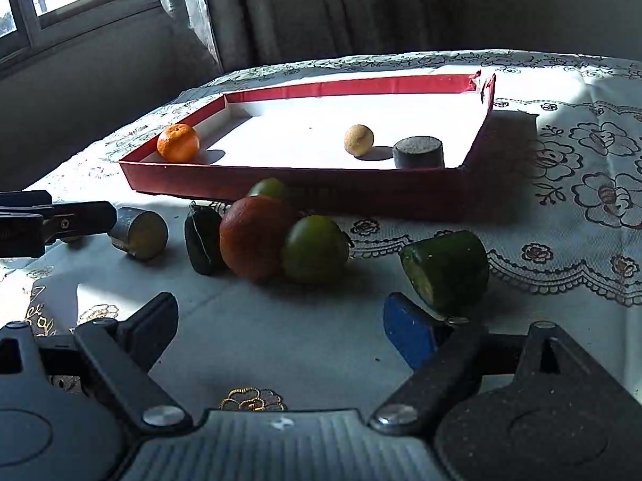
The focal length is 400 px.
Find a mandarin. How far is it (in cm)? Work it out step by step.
Position in the image: (180, 141)
Edges: (157, 143), (200, 143)
Size in pixels = 200 − 157 = 43 px
True size ≈ 4.4 cm
Depth = focal length × true size ÷ size in pixels = 400 × 4.4 ÷ 43 = 40.9 cm
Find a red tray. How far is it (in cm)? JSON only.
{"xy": [253, 133], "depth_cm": 42.6}
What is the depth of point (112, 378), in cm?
6.7
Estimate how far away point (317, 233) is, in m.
0.199
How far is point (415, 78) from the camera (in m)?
0.364
